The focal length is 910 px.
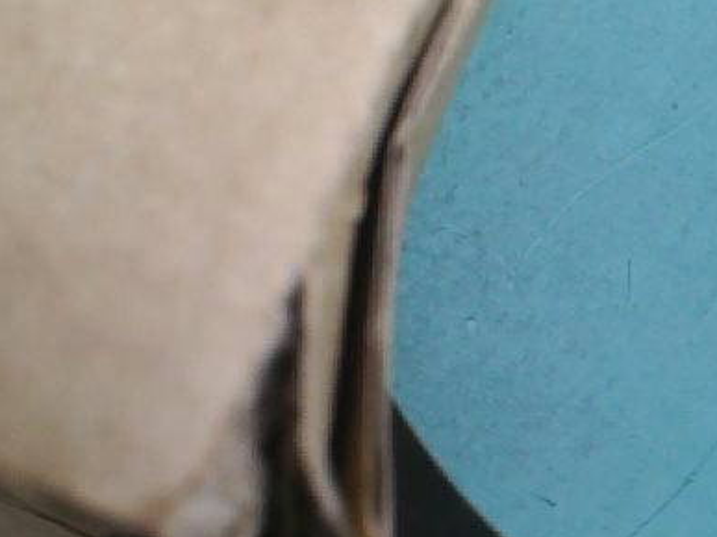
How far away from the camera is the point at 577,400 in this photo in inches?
10.15

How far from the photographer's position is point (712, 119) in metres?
0.282

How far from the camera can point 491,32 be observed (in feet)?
0.927

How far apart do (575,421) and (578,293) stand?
0.116ft

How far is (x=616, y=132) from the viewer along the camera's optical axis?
10.95 inches

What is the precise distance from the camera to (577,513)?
0.822ft

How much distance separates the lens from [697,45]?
11.32 inches

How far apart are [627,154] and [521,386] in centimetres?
7.7

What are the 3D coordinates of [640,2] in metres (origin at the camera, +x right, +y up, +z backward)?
(0.088, 0.083, -0.289)

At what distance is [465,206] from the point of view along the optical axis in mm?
268

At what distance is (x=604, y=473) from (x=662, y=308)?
49 millimetres

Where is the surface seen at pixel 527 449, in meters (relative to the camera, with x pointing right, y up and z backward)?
(0.044, -0.048, -0.253)

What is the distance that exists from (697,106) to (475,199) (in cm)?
7.5

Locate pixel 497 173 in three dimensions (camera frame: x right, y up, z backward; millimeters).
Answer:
(41, 28, -272)

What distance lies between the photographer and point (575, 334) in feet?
0.860

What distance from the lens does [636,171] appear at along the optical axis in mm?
276

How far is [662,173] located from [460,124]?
0.060 m

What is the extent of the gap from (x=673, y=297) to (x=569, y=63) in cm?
7.6
